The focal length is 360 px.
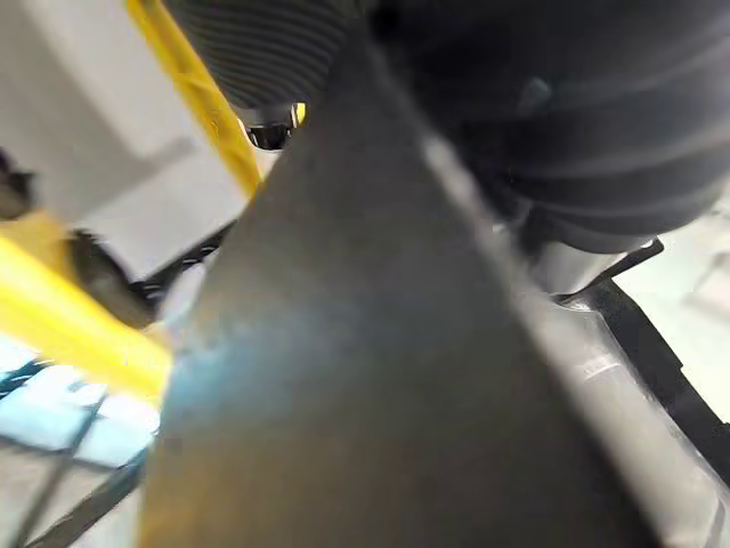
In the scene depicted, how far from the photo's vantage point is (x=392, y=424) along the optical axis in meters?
0.066

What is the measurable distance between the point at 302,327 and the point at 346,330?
0.011 meters

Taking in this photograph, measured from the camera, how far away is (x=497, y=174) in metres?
0.064

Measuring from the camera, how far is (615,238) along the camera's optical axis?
6.3cm

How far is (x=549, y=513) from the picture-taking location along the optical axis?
0.176 ft

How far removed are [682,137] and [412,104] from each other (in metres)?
0.040

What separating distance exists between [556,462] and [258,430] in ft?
0.194

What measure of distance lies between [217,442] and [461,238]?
73 millimetres

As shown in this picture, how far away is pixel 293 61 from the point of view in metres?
0.077

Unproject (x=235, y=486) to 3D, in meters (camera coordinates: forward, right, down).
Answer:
(0.080, -0.031, 0.043)

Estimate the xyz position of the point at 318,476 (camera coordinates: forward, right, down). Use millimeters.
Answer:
(70, -11, 36)

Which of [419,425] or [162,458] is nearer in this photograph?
[419,425]

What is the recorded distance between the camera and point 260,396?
8.1 centimetres

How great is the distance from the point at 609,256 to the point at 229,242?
3.47 inches

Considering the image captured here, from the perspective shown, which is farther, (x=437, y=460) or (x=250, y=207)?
(x=250, y=207)

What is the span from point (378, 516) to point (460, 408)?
0.080ft

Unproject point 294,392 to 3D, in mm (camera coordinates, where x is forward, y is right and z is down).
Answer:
(77, -17, 21)

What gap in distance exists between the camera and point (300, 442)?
7.4cm

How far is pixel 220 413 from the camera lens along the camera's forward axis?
0.086 meters

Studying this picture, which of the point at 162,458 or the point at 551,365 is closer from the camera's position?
the point at 551,365

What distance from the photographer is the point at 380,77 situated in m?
0.064
